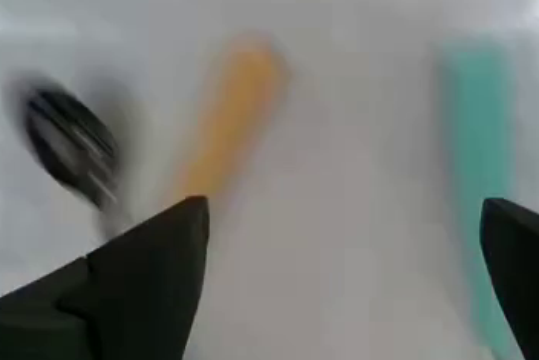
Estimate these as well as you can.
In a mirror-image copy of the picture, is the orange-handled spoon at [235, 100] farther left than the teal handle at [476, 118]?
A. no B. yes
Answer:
A
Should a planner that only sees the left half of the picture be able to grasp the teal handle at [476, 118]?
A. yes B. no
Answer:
B
